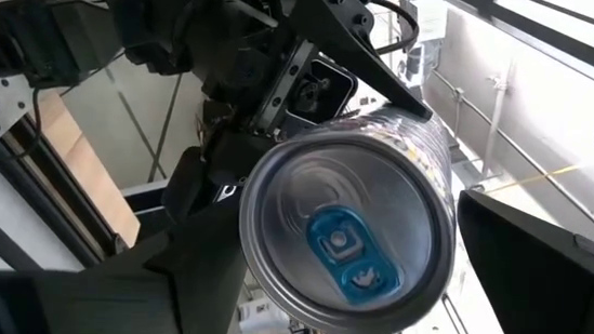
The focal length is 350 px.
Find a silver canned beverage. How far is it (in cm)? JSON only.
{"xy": [348, 224], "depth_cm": 8.2}
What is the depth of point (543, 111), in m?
2.125
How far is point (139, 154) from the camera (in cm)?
302.5
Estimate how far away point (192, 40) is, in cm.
21.1
